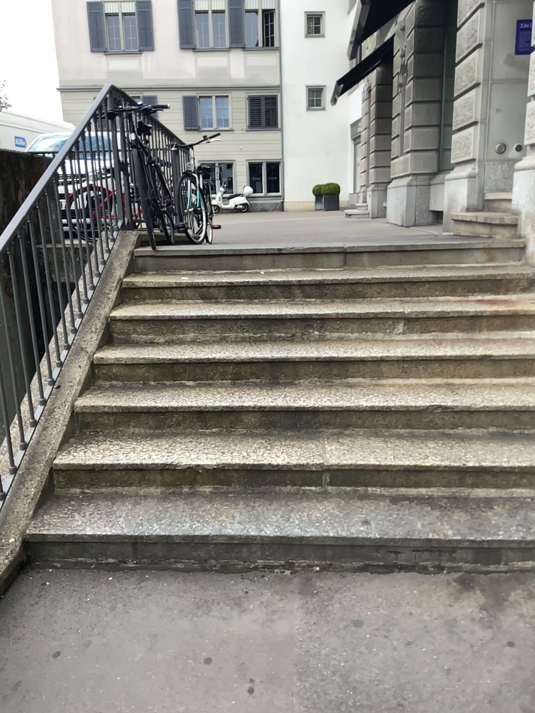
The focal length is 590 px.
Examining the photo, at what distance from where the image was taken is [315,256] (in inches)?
162

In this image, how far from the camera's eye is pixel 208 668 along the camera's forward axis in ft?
6.61

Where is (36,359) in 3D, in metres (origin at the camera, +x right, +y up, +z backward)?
(-1.19, -0.05, -3.05)

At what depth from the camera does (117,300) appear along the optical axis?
13.1ft

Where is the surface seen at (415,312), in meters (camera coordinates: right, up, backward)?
(0.93, 0.23, -3.68)

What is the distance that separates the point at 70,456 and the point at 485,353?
2.27m

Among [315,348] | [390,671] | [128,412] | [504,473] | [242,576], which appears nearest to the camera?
[390,671]

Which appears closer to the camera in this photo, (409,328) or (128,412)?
(128,412)

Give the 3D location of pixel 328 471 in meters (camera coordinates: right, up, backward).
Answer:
(0.30, -0.58, -2.82)

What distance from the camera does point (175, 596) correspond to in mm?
2387

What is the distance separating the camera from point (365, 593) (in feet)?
7.73

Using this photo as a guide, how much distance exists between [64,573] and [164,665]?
73 cm

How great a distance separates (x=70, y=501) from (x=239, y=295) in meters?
1.75

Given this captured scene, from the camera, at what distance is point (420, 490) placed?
271 cm

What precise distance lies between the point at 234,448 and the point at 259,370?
597mm

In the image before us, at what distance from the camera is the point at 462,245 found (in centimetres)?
404

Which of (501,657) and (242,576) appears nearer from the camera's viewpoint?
(501,657)

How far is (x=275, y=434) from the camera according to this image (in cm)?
299

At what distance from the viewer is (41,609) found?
231 cm

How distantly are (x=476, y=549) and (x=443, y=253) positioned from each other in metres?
2.14

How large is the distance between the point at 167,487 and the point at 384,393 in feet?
4.00

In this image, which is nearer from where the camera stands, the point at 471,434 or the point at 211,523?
the point at 211,523

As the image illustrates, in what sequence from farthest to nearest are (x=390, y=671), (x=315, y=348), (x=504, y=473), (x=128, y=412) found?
(x=315, y=348)
(x=128, y=412)
(x=504, y=473)
(x=390, y=671)
